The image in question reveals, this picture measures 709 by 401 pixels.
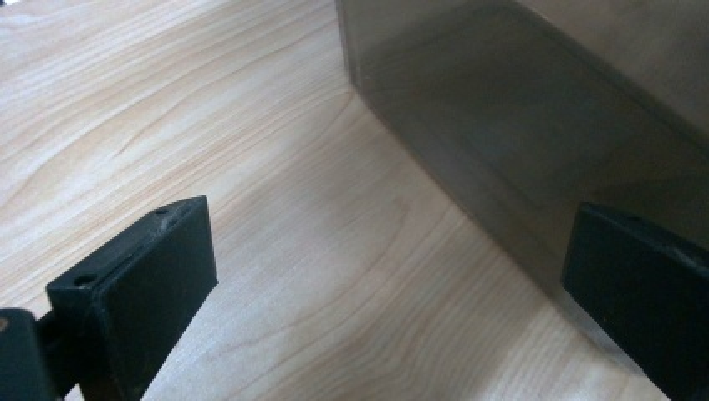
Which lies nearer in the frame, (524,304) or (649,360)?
(649,360)

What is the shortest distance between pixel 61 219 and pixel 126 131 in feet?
0.161

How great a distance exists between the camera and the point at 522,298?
141 millimetres

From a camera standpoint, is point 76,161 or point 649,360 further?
point 76,161

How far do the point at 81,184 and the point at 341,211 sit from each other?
118 millimetres

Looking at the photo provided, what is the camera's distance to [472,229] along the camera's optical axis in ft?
0.506

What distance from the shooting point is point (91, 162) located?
6.57 inches

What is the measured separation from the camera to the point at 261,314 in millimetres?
137

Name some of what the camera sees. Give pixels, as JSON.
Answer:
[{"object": "dark wall", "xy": [535, 142]}]

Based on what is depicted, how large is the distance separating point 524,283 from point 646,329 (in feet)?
0.253

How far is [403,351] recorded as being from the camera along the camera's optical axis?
0.132 meters

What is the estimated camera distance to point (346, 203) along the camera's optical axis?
159 mm

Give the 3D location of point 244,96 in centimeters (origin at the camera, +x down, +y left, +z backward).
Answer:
(-5.4, 5.6, -18.5)

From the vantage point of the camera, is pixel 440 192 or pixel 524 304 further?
pixel 440 192

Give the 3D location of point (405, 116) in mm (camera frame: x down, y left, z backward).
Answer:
(-37, -22, -157)

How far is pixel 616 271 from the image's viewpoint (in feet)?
0.240

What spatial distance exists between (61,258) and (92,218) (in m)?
0.019

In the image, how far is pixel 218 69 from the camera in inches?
7.62
